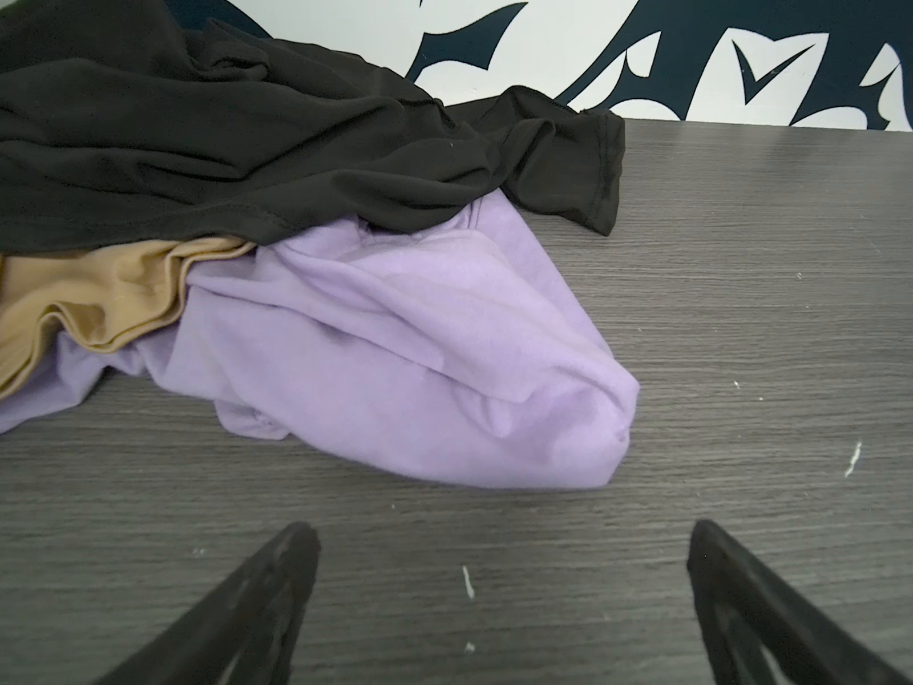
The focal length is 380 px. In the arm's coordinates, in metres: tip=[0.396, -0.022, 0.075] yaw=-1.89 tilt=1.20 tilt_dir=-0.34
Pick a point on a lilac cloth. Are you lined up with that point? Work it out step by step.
Lilac cloth: pixel (420, 350)
Spot straight below the gripper: (485, 598)
Error right in the picture: about -0.030 m
Error up in the picture: about 0.077 m
Picture right, in the arm's axes = (cos(yaw), sin(yaw)) = (cos(-1.89), sin(-1.89)) = (-0.314, -0.949)
Picture up, in the arm's axes = (-sin(yaw), cos(yaw)) = (0.949, -0.314)
Move = error right * picture right + error up * picture up = -0.030 * (-0.314, -0.949) + 0.077 * (0.949, -0.314) = (0.082, 0.004) m
New position = tip + move = (0.396, -0.022) + (0.082, 0.004) = (0.478, -0.018) m
Length of the move = sqrt(0.082^2 + 0.004^2) = 0.082 m
Lined up (within 0.02 m)? 0.082 >= 0.02, so no
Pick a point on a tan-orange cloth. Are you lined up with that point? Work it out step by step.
Tan-orange cloth: pixel (112, 293)
Spot straight below the gripper: (485, 598)
Error right in the picture: about -0.155 m
Error up in the picture: about 0.090 m
Picture right, in the arm's axes = (cos(yaw), sin(yaw)) = (cos(-1.89), sin(-1.89)) = (-0.314, -0.949)
Picture up, in the arm's axes = (-sin(yaw), cos(yaw)) = (0.949, -0.314)
Move = error right * picture right + error up * picture up = -0.155 * (-0.314, -0.949) + 0.090 * (0.949, -0.314) = (0.134, 0.119) m
New position = tip + move = (0.396, -0.022) + (0.134, 0.119) = (0.530, 0.097) m
Length of the move = sqrt(0.134^2 + 0.119^2) = 0.179 m
Lined up (within 0.02 m)? 0.179 >= 0.02, so no
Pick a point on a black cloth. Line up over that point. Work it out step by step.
Black cloth: pixel (124, 129)
Spot straight below the gripper: (485, 598)
Error right in the picture: about -0.164 m
Error up in the picture: about 0.148 m
Picture right, in the arm's axes = (cos(yaw), sin(yaw)) = (cos(-1.89), sin(-1.89)) = (-0.314, -0.949)
Picture up, in the arm's axes = (-sin(yaw), cos(yaw)) = (0.949, -0.314)
Move = error right * picture right + error up * picture up = -0.164 * (-0.314, -0.949) + 0.148 * (0.949, -0.314) = (0.192, 0.109) m
New position = tip + move = (0.396, -0.022) + (0.192, 0.109) = (0.588, 0.087) m
Length of the move = sqrt(0.192^2 + 0.109^2) = 0.221 m
Lined up before the move (within 0.02 m)? 0.221 >= 0.02, so no
